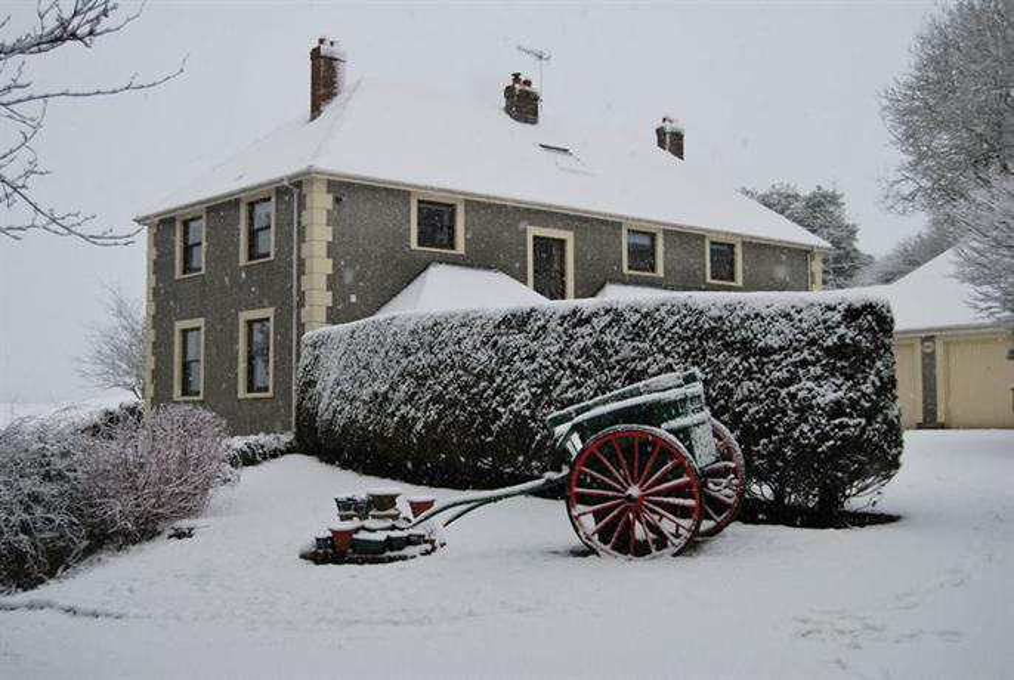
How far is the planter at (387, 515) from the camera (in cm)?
935.9
